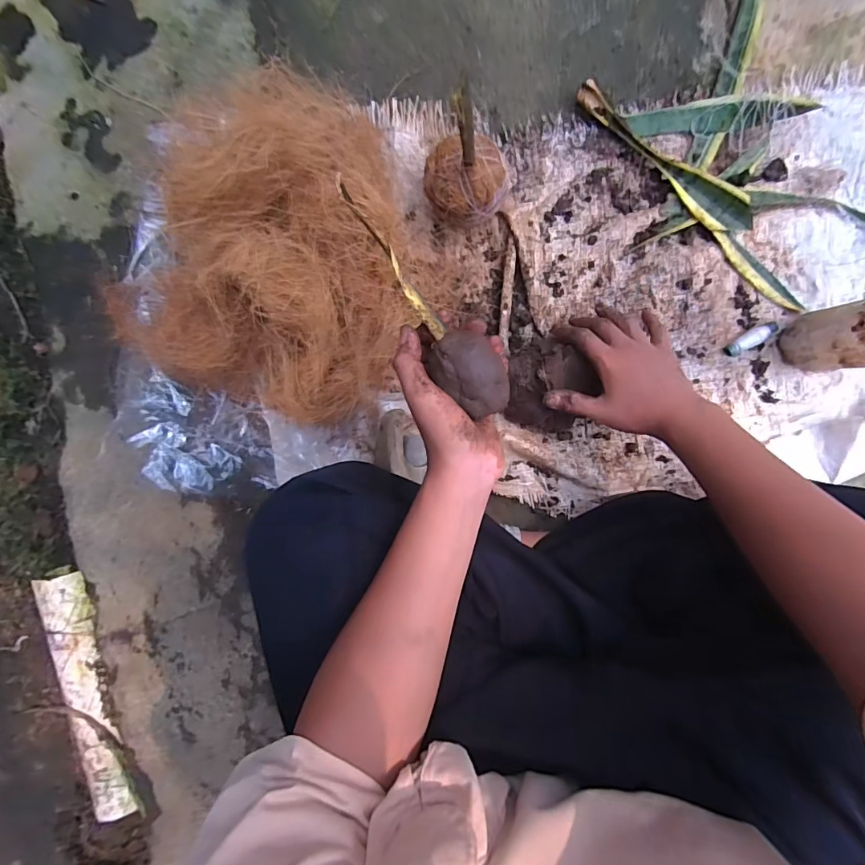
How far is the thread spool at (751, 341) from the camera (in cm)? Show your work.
Edges: (726, 355), (777, 323)
Actual size ~ 7.0 cm
Apparent size = sqrt((777 - 726)**2 + (355 - 323)**2) = 60 px
Focal length ~ 450 px
Depth = focal length * actual size / apparent size = 450 * 7.0 / 60 = 52.5 cm
